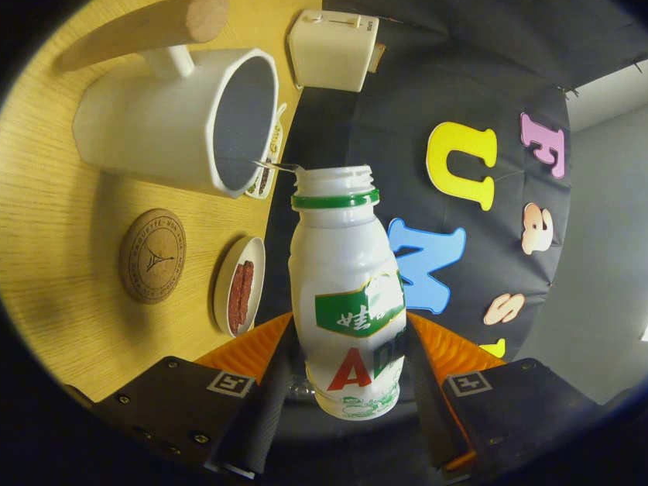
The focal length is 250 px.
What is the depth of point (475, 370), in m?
0.07
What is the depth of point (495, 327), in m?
0.79
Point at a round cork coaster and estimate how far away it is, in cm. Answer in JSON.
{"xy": [152, 246], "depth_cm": 15.9}
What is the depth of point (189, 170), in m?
0.10
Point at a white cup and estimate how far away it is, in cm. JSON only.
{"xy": [170, 128], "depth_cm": 8.0}
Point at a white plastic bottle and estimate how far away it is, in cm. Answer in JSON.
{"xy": [349, 306], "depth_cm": 9.8}
